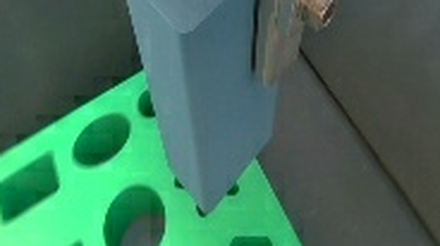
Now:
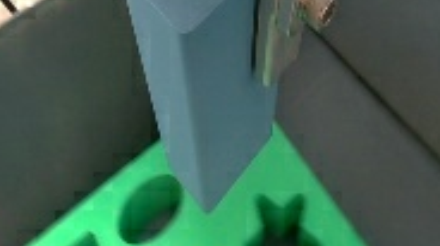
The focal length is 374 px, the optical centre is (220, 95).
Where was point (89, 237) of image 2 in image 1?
[49, 156]
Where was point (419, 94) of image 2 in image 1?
[351, 77]
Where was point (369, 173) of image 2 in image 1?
[300, 139]
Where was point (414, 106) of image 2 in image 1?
[347, 87]
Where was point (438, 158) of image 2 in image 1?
[362, 135]
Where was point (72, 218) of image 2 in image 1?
[37, 139]
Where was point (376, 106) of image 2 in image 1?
[316, 83]
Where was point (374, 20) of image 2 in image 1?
hidden
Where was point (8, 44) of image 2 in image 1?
out of view
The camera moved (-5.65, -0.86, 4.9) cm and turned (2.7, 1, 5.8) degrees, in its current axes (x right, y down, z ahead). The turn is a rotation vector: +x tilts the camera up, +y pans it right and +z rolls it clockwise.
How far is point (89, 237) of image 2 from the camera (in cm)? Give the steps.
In image 1: (49, 156)
Lens distortion: small, but non-square pixels can throw off triangulation
Depth ≈ 29.5 cm
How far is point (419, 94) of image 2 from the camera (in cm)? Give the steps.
In image 1: (351, 77)
Lens distortion: small
Corrected for the turn = (351, 77) rotated by (-2.7, -1, -5.8) degrees = (342, 82)
Disparity in x = 342 - 419 = -77 px
Pixels from centre = 342 - 220 = 122 px
Depth = (focal length · move right - pixels from centre · move ahead) / disparity = (374 · (-5.65) - 122 · 4.9) / (-77) = (-2113.1 - 597.8) / (-77) = -2710.9 / (-77) = 35.2 cm
